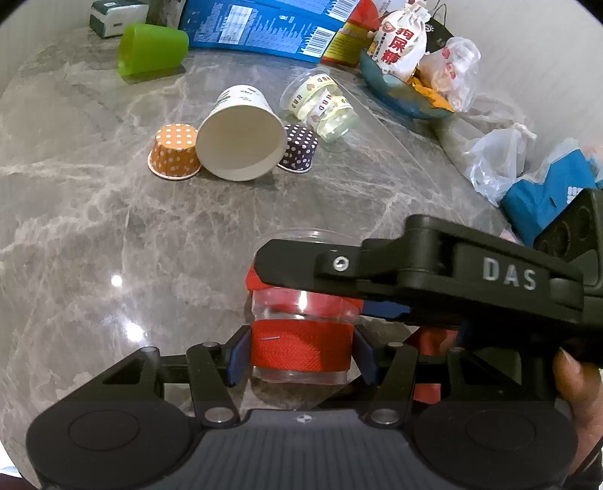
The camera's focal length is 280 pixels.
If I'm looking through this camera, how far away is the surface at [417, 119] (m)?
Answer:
0.557 metres.
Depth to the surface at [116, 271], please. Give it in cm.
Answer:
15.5 centimetres.
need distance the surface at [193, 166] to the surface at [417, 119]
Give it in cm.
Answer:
57.1 centimetres.
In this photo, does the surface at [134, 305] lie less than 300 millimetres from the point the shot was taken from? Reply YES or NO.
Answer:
YES.
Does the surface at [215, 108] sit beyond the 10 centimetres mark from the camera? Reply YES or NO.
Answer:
YES.
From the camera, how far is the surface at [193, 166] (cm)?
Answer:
20.9 centimetres.
